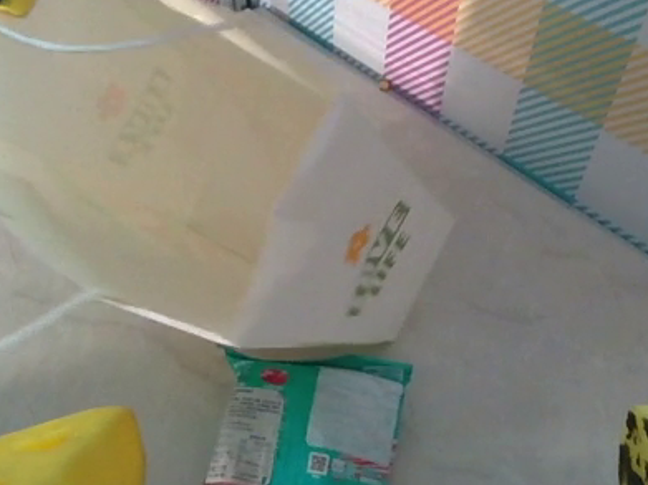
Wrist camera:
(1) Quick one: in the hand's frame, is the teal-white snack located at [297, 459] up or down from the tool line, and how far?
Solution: 248 millimeters down
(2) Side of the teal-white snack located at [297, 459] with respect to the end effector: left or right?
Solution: left
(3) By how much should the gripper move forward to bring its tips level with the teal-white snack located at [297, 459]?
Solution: 217 millimeters
